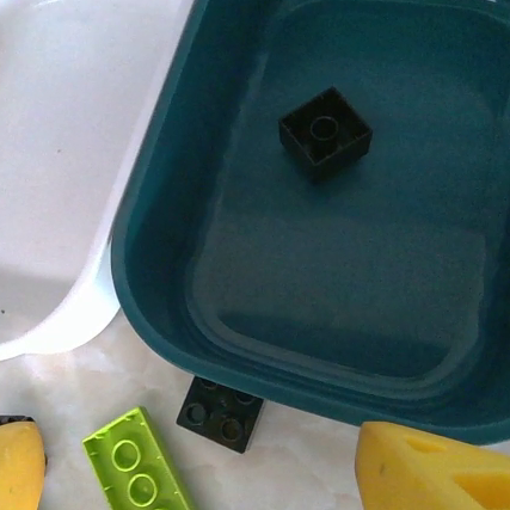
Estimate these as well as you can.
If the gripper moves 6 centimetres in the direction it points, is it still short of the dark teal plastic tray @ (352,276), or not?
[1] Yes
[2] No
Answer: 1
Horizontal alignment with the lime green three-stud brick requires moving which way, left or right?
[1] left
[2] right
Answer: 1
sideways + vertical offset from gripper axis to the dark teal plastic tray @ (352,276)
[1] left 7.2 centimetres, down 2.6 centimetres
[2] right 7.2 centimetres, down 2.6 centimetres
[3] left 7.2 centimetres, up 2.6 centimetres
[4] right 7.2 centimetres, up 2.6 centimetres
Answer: 2
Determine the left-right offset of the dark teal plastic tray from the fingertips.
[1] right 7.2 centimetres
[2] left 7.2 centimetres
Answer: 1
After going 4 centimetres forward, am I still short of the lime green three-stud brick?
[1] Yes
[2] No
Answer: 1
